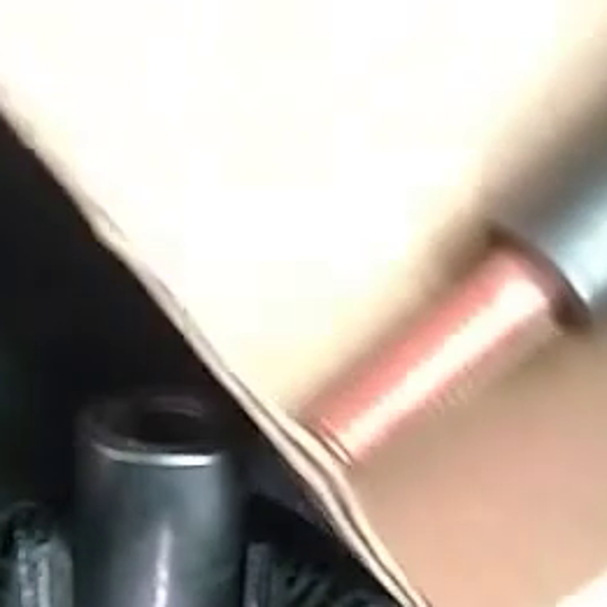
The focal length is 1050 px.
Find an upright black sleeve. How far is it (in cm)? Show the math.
Position in the image: (159, 489)
Edges: (75, 568), (243, 568)
Size in the image = 243 - 75 = 168 px
Physical size ~ 1.9 cm
Depth = focal length * physical size / size in the image = 1050 * 1.9 / 168 = 11.9 cm
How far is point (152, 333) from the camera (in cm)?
13.7
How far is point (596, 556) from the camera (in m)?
0.107
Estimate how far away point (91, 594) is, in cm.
11.9
